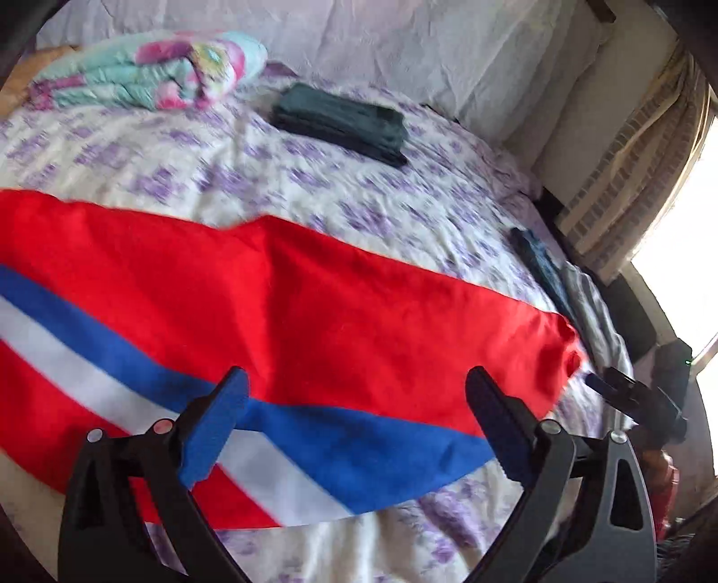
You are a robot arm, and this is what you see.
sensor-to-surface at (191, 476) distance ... 6 centimetres
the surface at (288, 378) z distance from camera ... 13 centimetres
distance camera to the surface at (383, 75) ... 58 centimetres
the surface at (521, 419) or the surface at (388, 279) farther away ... the surface at (388, 279)
